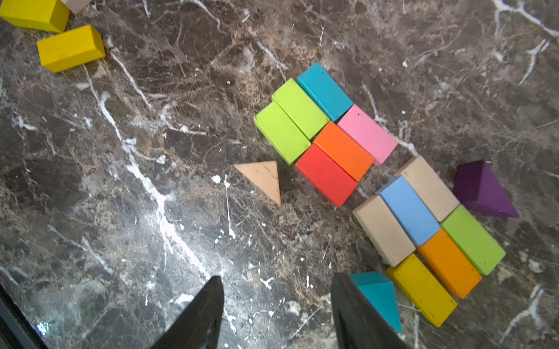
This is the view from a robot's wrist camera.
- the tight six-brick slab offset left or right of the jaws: right: 6.5 cm
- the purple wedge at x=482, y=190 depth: 18.5 cm
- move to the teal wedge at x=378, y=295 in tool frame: right: 8.5 cm; down: 7.7 cm; forward: 4.6 cm
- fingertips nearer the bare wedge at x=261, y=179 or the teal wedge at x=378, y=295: the bare wedge
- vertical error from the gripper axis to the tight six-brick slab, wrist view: up: 1.6 cm
